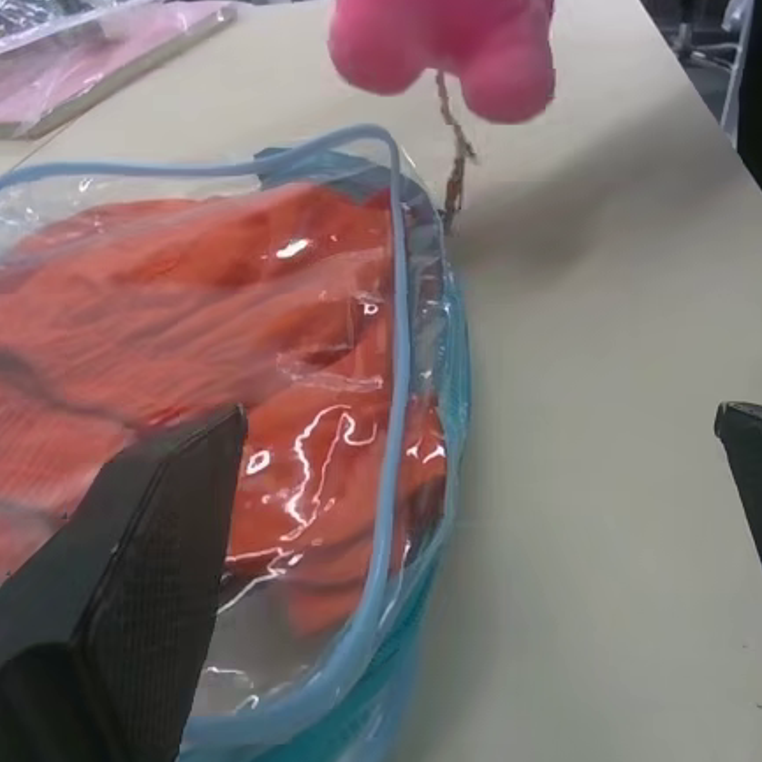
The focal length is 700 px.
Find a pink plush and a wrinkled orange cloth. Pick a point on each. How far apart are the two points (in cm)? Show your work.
Pink plush: at (461, 16), depth ≈ 20.0 cm
Wrinkled orange cloth: at (132, 317), depth ≈ 19.9 cm
Difference in the image plane ≈ 12.9 cm
Depth difference = 20.0 − 19.9 = 0.1 cm
Distance = √(difference in the image plane² + depth difference²) = √(12.9² + 0.1²) = 12.9 cm
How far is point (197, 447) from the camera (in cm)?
8.2
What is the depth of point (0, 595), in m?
0.06
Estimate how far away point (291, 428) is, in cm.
15.7
